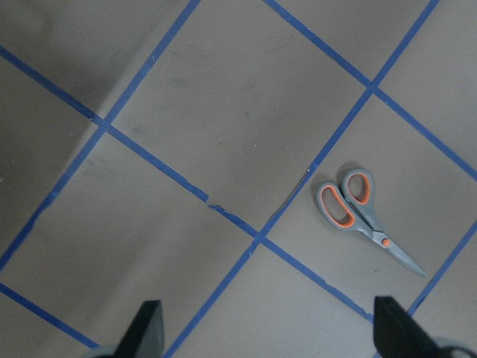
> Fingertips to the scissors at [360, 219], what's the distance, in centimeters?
32.0cm
